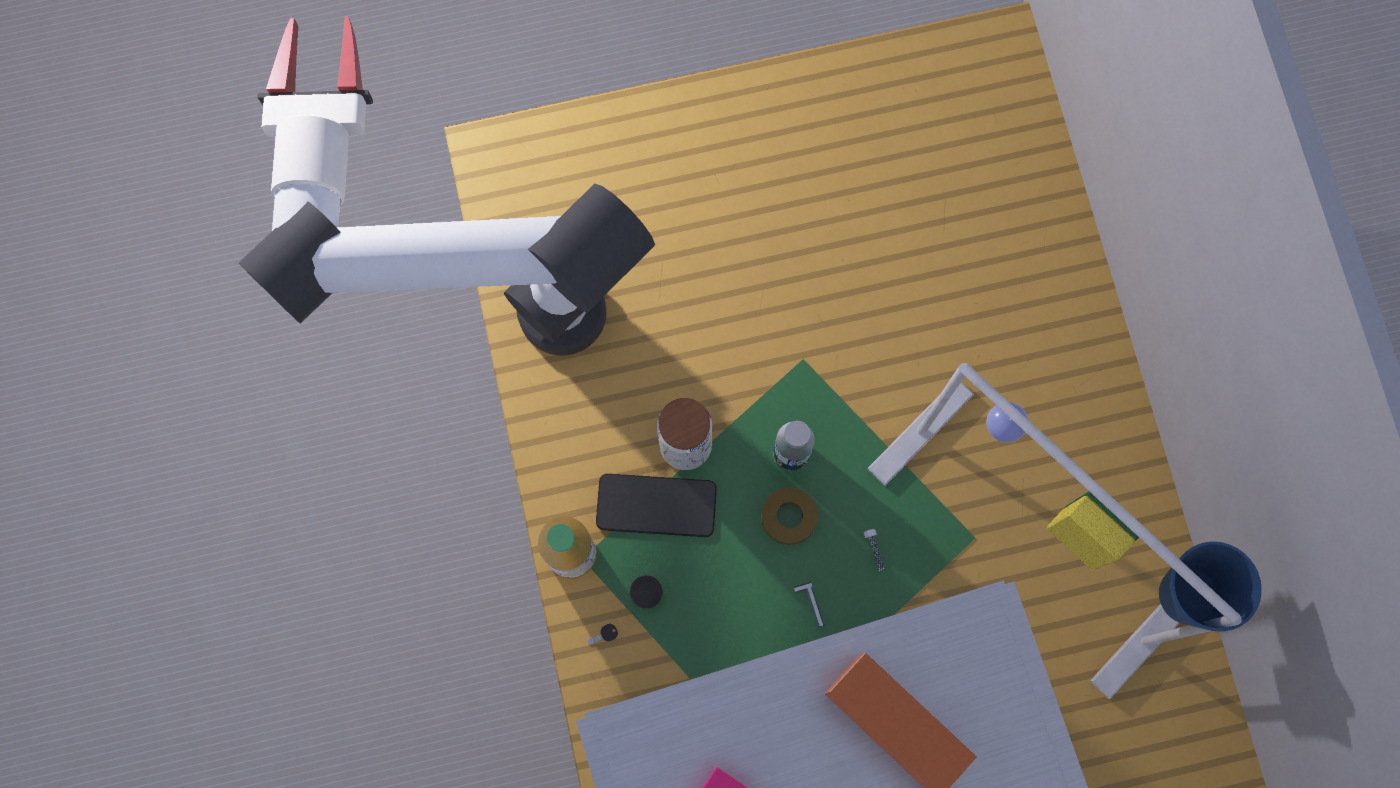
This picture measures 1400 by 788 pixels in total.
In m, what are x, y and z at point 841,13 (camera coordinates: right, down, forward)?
(0.278, -0.748, 3.042)

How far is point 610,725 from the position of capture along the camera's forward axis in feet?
4.148

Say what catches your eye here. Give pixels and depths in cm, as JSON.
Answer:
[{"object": "ball", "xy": [646, 592], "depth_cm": 182.7}]

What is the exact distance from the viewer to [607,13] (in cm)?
304.4

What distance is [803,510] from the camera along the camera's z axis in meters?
1.869

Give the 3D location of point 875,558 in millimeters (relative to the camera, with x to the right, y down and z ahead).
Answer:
(212, 199, 1871)

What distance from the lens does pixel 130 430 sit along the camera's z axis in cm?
285.9

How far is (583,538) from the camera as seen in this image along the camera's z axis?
176.2 centimetres

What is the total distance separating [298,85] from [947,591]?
1783 mm

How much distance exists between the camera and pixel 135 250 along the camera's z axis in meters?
2.937

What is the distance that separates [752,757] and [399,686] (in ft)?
5.313

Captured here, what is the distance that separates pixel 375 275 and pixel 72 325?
1.646 meters

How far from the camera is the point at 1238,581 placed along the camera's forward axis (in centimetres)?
159.2

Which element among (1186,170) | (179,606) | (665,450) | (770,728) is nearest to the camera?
(770,728)

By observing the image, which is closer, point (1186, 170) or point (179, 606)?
point (1186, 170)

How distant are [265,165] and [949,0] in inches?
53.98

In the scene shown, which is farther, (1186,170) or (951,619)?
(1186,170)

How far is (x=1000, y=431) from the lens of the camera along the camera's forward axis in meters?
1.598
